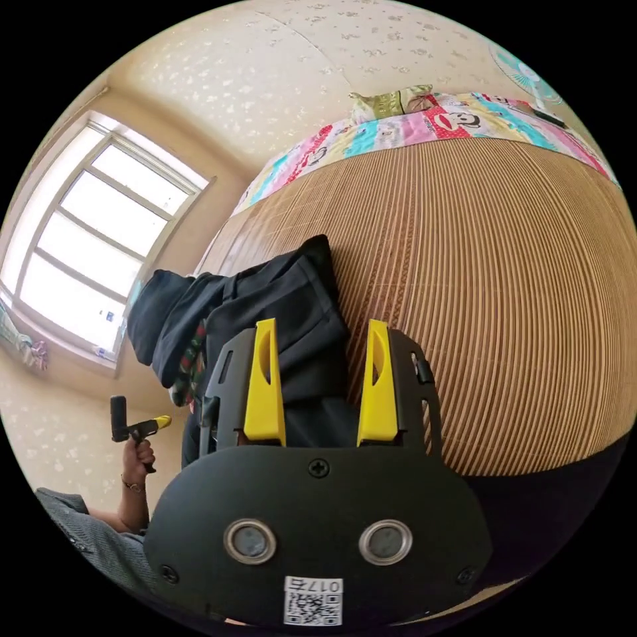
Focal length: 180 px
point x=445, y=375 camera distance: 18.3 cm
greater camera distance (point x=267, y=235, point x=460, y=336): Point x=267, y=235
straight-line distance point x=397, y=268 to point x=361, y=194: 26.4 cm
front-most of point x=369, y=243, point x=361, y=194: Point x=369, y=243
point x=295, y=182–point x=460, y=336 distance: 81.7 cm
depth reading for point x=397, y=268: 26.9 cm
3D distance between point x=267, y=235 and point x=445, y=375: 61.5 cm
